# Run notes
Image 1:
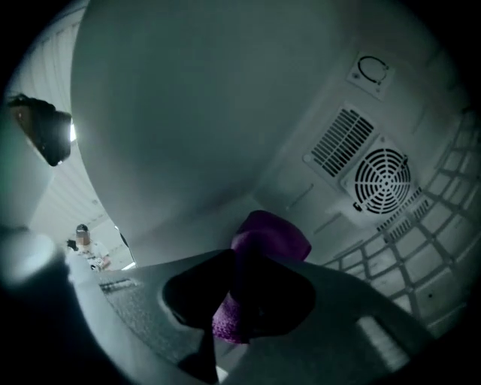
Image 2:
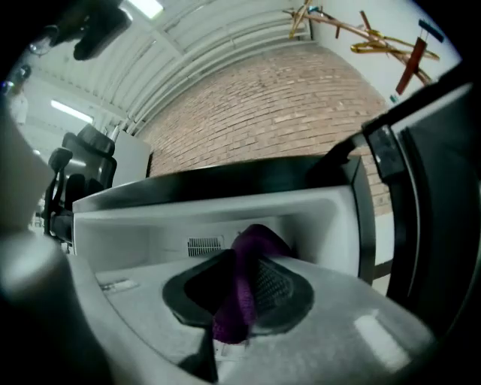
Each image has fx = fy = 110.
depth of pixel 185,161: 97.2 cm
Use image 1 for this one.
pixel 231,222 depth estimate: 17.2 cm
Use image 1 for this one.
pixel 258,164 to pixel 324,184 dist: 9.9 cm
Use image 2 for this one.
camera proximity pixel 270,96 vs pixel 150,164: Pixel 270,96
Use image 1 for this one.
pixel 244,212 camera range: 19.2 cm
